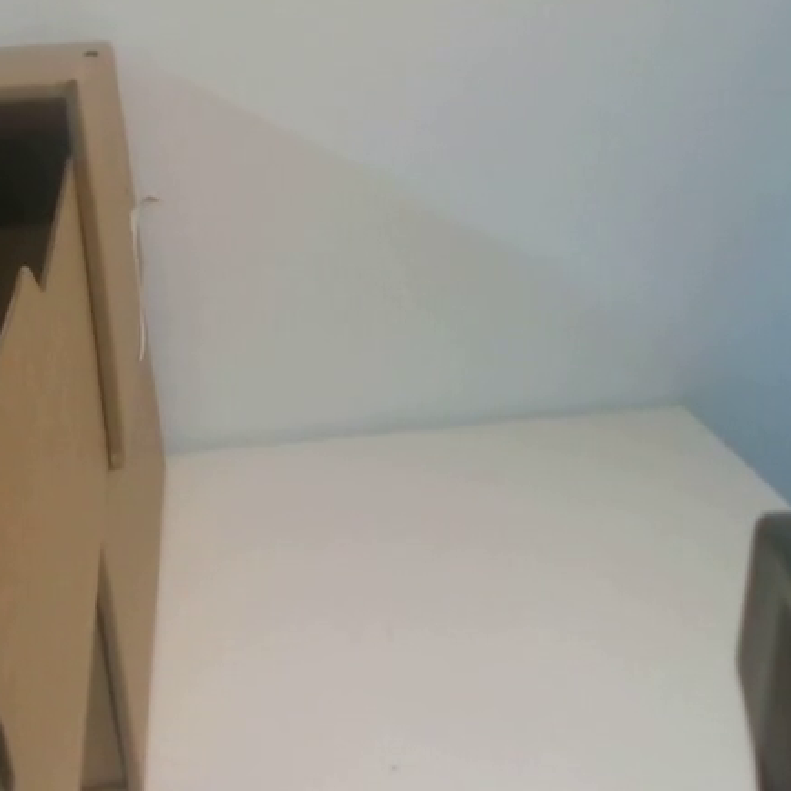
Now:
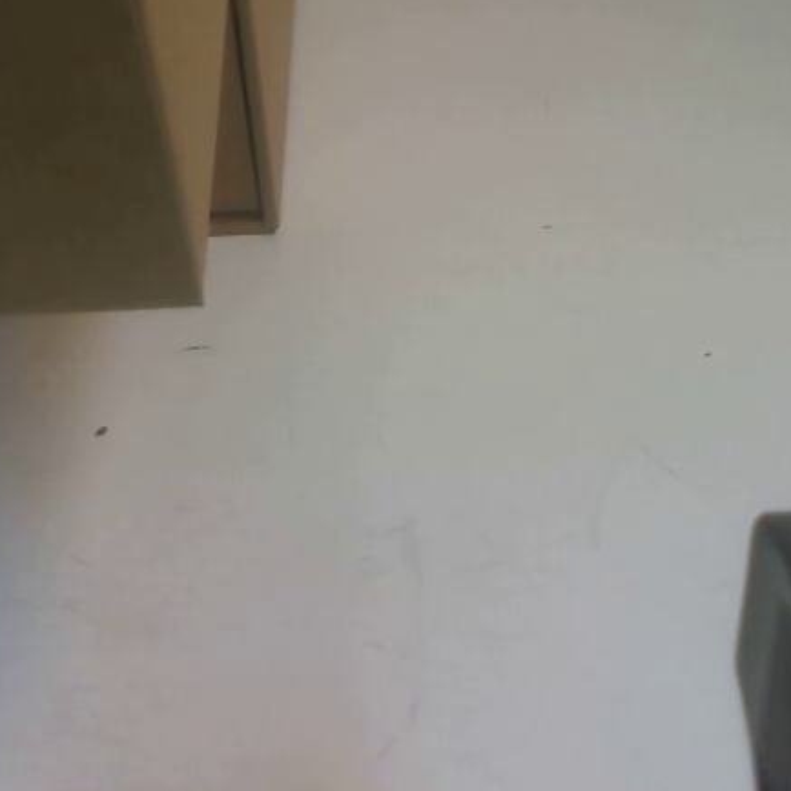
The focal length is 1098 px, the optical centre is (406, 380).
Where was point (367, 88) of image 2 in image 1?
[226, 627]
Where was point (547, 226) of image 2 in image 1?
[393, 767]
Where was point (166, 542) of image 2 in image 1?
out of view
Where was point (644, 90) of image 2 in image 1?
[471, 610]
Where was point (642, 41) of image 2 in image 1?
[466, 559]
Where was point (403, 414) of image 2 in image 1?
out of view
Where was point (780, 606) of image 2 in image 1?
on the gripper
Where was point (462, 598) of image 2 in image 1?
out of view
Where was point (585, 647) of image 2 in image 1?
out of view
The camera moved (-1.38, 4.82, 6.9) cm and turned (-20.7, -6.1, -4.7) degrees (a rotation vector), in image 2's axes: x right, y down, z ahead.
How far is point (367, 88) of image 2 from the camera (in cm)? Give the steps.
Same point in image 1: (226, 627)
Lens distortion: small
With the camera's turn undone = (226, 627) rotated by (20.7, 6.1, 4.7) degrees = (344, 214)
Parallax in y = 214 - 88 = 126 px
Pixels from centre = 214 - 380 = -166 px
Depth = (focal length × move down - pixels from centre × move ahead) / parallax = (1098 × 4.82 - (-166) × 6.9) / 126 = (5292.36 - (-1145.4)) / 126 = 6437.76 / 126 = 51.1 cm
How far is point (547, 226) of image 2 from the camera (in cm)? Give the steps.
Same point in image 1: (393, 767)
Lens distortion: small
With the camera's turn undone = (393, 767) rotated by (20.7, 6.1, 4.7) degrees = (495, 358)
Parallax in y = 358 - 226 = 132 px
Pixels from centre = 358 - 380 = -22 px
Depth = (focal length × move down - pixels from centre × move ahead) / parallax = (1098 × 4.82 - (-22) × 6.9) / 132 = (5292.36 - (-151.8)) / 132 = 5444.16 / 132 = 41.2 cm
